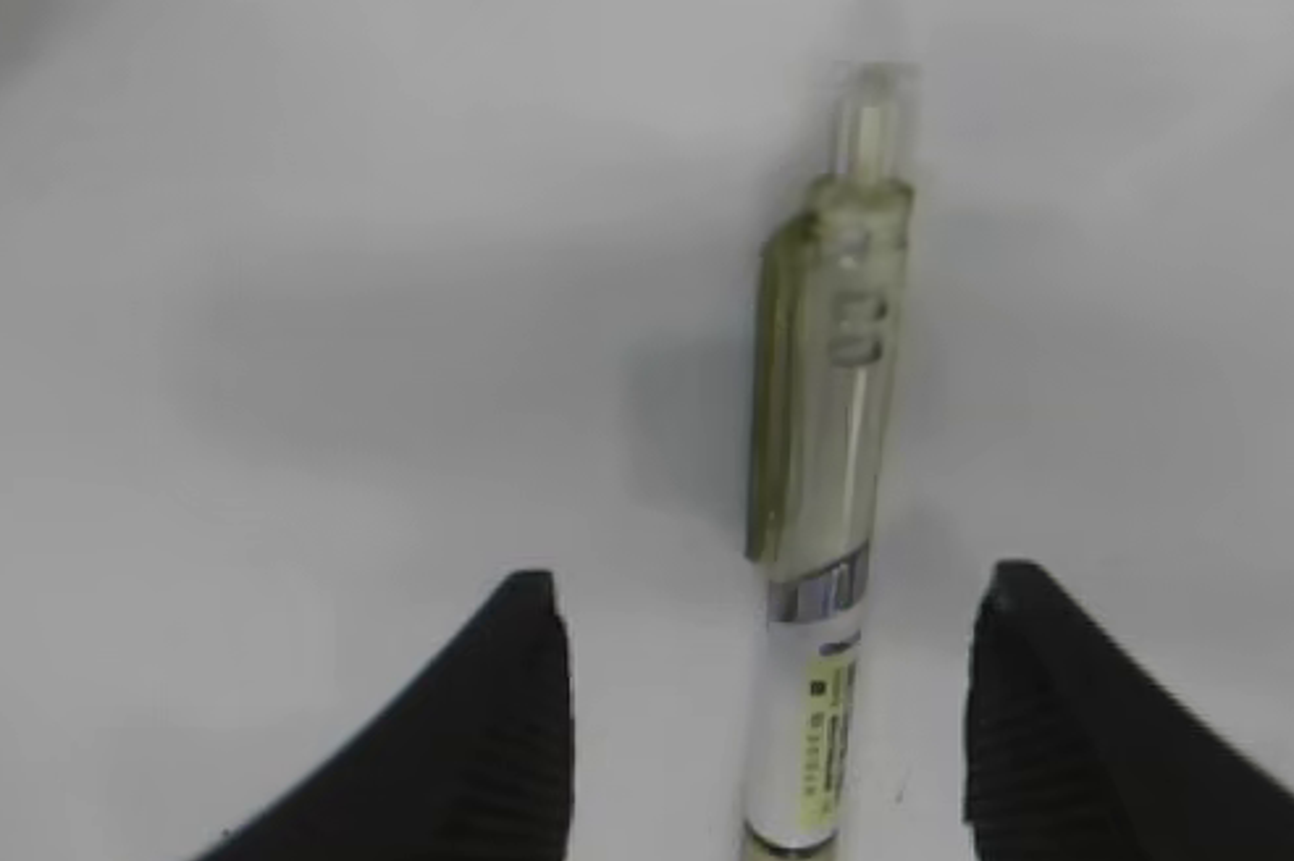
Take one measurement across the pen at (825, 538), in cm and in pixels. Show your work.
Real size ≈ 1.4 cm
Endpoints: (747, 531), (870, 543)
Apparent size = √((870 - 747)² + (543 - 531)²) = 124 px
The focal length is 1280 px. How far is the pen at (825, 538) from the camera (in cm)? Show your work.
Depth = focal length × real size / apparent size = 1280 × 1.4 / 124 = 14.5 cm
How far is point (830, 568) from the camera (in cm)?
14.7
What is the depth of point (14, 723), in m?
0.181
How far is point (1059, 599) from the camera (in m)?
0.109
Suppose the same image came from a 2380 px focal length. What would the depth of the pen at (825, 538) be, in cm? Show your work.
Depth = focal length × real size / apparent size = 2380 × 1.4 / 124 = 26.9 cm
